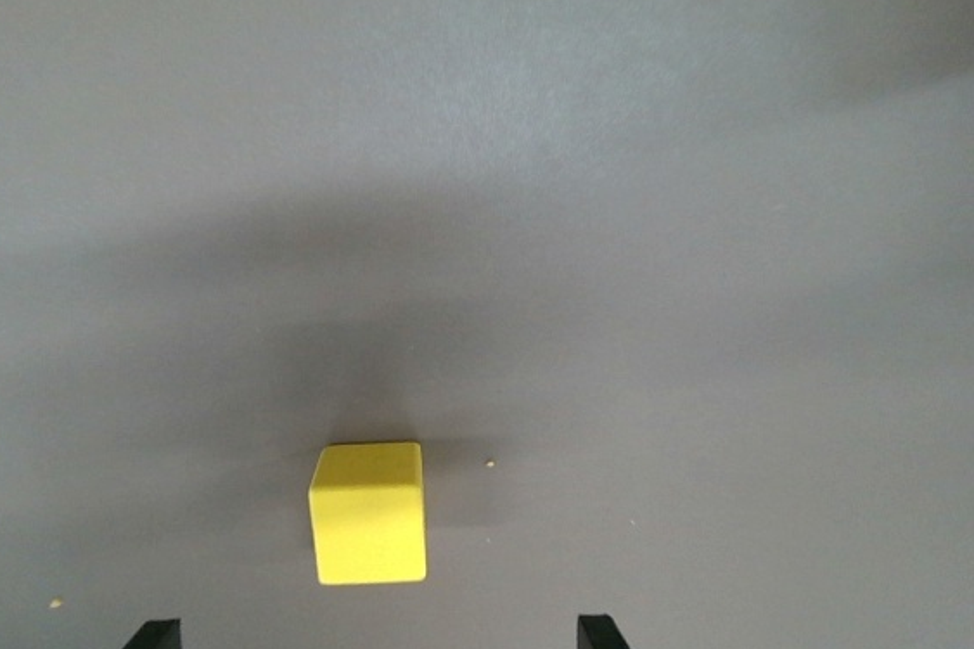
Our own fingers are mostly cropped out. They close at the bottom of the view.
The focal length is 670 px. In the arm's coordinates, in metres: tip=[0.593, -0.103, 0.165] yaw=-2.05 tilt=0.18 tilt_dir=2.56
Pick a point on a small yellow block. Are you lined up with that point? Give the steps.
Small yellow block: at (369, 485)
Spot straight below the gripper: (405, 401)
Offset right in the image ≈ -0.015 m
Offset up in the image ≈ -0.023 m
Image right, in the arm's axes = (cos(yaw), sin(yaw)) = (cos(-2.05), sin(-2.05)) = (-0.461, -0.887)
Image up, in the arm's axes = (-sin(yaw), cos(yaw)) = (0.887, -0.461)
Move = offset right × image right + offset up × image up = -0.015 × (-0.461, -0.887) + (-0.023) × (0.887, -0.461) = (-0.013, 0.024) m
Target = tip + move = (0.593, -0.103) + (-0.013, 0.024) = (0.580, -0.079) m
Distance to move = √((-0.013)² + 0.024²) = 0.027 m
Lined up (within 0.02 m)? 0.027 ≥ 0.02, so no
